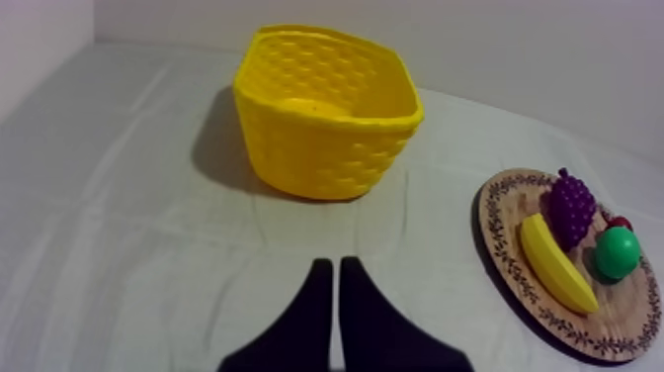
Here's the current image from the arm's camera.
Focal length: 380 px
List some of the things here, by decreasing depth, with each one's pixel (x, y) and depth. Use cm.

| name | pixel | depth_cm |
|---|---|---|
| yellow basket | [324, 113] | 54.4 |
| purple toy grapes | [572, 208] | 43.9 |
| red toy cherry | [621, 221] | 43.8 |
| green toy fruit | [618, 251] | 37.6 |
| yellow toy banana | [552, 267] | 36.3 |
| round wooden plate | [625, 325] | 34.4 |

